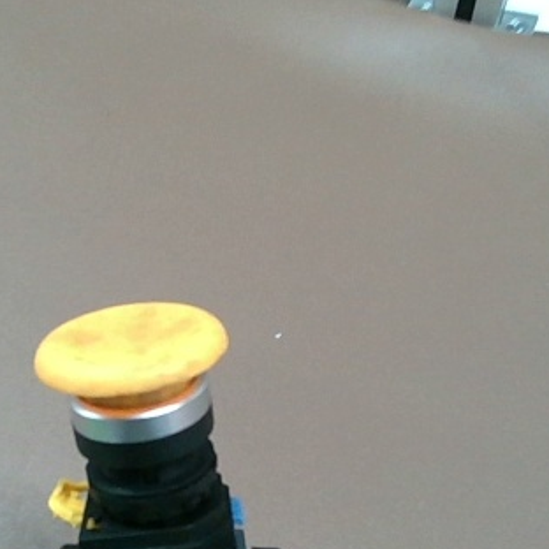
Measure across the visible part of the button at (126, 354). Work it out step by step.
True size ≈ 3.6 cm
Opposite edges: (43, 381), (222, 324)
Size in the image = sqrt((222 - 43)^2 + (381 - 324)^2) = 188 px
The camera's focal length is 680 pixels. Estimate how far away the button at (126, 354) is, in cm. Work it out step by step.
Depth = focal length * true size / size in the image = 680 * 3.6 / 188 = 13.0 cm
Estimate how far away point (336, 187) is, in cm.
34.1
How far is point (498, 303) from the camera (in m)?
0.291
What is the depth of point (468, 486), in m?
0.244
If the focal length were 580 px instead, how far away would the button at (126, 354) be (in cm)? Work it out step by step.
Depth = focal length * true size / size in the image = 580 * 3.6 / 188 = 11.1 cm
